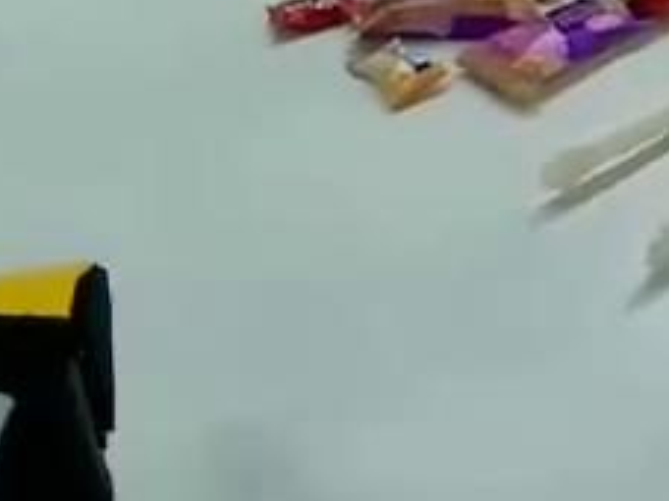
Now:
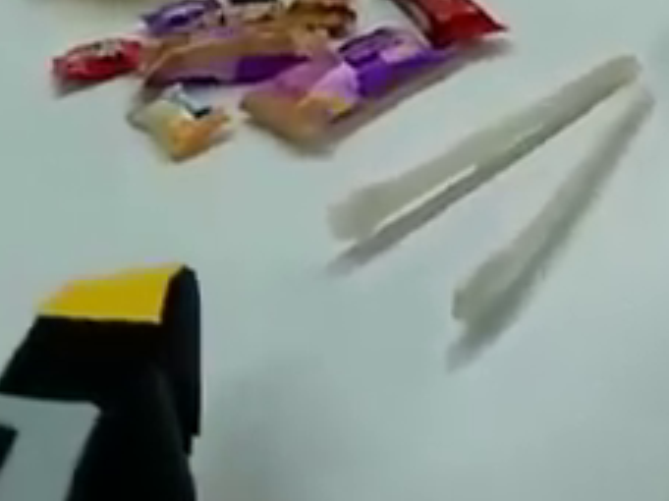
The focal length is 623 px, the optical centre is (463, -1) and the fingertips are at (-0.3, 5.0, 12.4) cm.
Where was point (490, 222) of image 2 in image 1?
out of view
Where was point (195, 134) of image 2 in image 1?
[414, 86]
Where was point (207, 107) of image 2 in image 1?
[427, 61]
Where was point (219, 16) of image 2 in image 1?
out of view
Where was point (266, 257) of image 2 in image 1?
[474, 204]
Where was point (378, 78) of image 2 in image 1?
[584, 44]
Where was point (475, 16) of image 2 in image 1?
out of view
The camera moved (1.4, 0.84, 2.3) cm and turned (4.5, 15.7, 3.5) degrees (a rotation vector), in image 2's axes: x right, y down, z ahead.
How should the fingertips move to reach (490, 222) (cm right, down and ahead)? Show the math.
In image 1: out of view, so can't triangulate
Estimated depth ~ 18.3 cm
Right of the camera ~ 0.8 cm
Down from the camera ~ 6.9 cm
Offset = (right, down, depth) - fingertips = (0.8, 6.9, 18.3) - (-0.3, 5.0, 12.4) = (1.1, 1.9, 5.9) cm
Between the fingers? no
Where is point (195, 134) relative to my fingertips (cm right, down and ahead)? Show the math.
In image 1: (414, 86)
Lens distortion: too large to triangulate
Estimated depth ~ 21.0 cm
Right of the camera ~ -9.8 cm
Down from the camera ~ 4.9 cm
Offset = (right, down, depth) - fingertips = (-9.8, 4.9, 21.0) - (-0.3, 5.0, 12.4) = (-9.5, -0.1, 8.6) cm
Between the fingers? no
